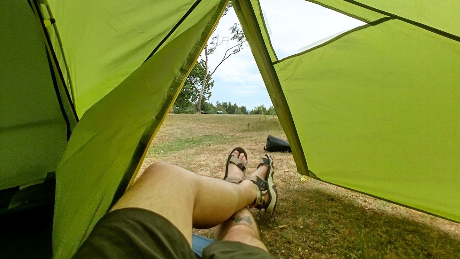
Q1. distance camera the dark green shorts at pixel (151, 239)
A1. approximately 74.5 cm

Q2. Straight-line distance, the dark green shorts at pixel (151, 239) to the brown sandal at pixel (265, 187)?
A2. approximately 81.4 cm

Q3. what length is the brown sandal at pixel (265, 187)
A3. approximately 28.3 cm

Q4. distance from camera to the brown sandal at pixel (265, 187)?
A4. approximately 147.1 cm

